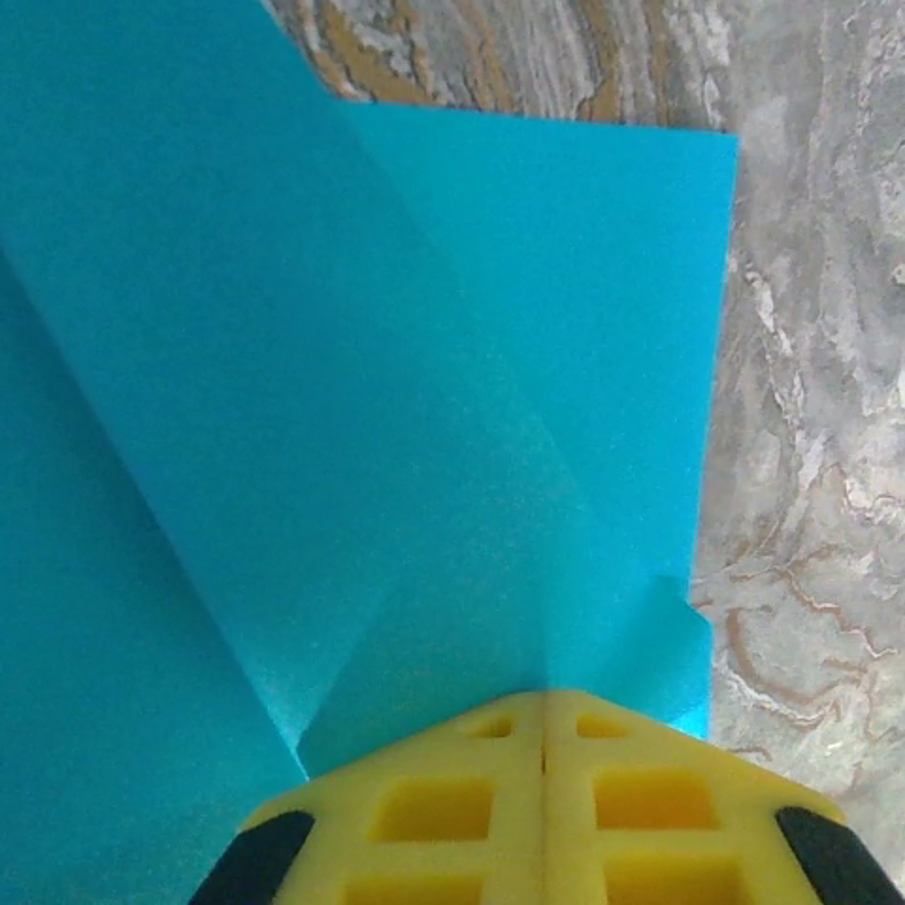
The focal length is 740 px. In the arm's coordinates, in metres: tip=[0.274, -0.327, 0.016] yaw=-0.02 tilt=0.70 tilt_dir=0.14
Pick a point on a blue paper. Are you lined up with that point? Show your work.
Blue paper: at (313, 394)
Spot straight below the gripper: (531, 728)
Gap right in the picture ~ -0.024 m
Gap up in the picture ~ 0.048 m
Picture right, in the arm's axes = (cos(yaw), sin(yaw)) = (cos(-0.02), sin(-0.02)) = (1.000, -0.020)
Picture up, in the arm's axes = (-sin(yaw), cos(yaw)) = (0.020, 1.000)
Move = gap right * picture right + gap up * picture up = -0.024 * (1.000, -0.020) + 0.048 * (0.020, 1.000) = (-0.023, 0.048) m
New position = tip + move = (0.274, -0.327) + (-0.023, 0.048) = (0.251, -0.279) m
Distance to move = sqrt((-0.023)**2 + 0.048**2) = 0.053 m
Lined up (within 0.02 m)? 0.053 >= 0.02, so no
